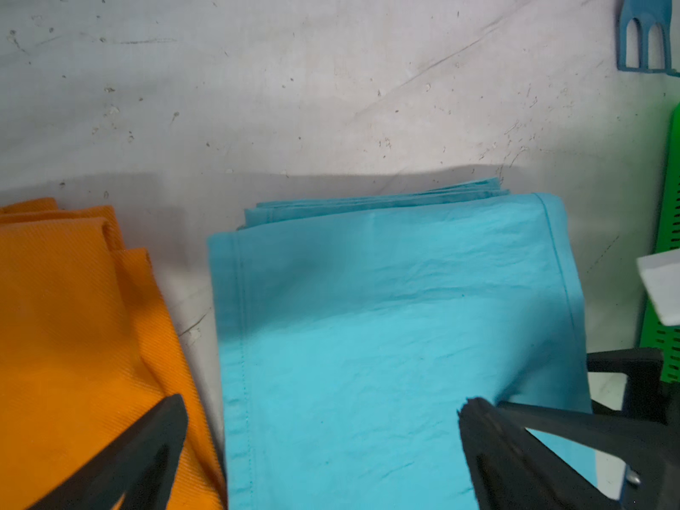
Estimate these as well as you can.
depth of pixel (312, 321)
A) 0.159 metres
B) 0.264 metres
A
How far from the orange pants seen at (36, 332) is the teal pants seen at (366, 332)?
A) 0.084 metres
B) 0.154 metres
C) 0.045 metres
B
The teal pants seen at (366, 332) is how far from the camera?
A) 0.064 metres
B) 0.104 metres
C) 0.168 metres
C
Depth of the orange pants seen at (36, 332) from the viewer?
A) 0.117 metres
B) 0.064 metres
A
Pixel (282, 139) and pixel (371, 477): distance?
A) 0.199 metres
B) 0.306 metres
A
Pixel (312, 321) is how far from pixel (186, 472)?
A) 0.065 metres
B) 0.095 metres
B
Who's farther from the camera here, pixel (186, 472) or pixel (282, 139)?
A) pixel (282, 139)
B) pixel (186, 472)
A
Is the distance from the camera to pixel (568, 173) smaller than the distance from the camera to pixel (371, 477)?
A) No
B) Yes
A
